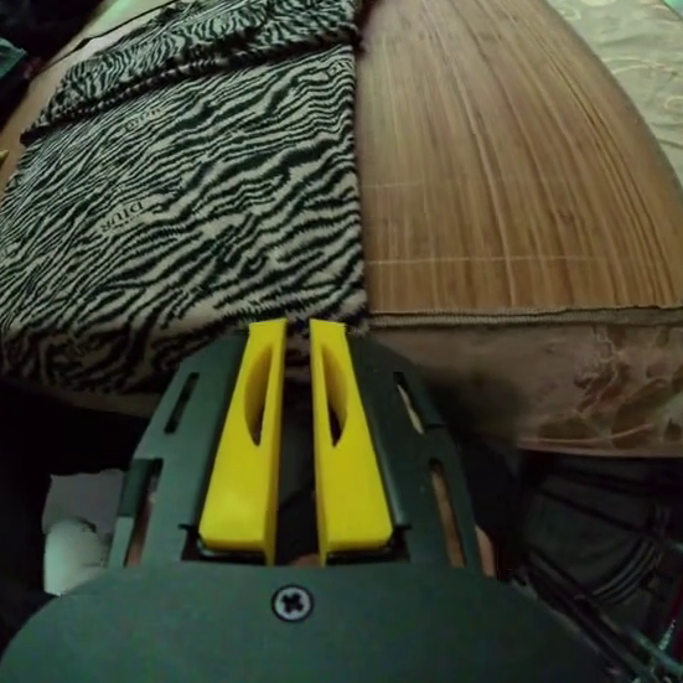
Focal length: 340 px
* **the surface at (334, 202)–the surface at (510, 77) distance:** 23.5 centimetres
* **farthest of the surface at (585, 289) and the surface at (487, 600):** The surface at (585, 289)
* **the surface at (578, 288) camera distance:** 19.4 centimetres
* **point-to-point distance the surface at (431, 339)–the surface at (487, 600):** 17.5 centimetres
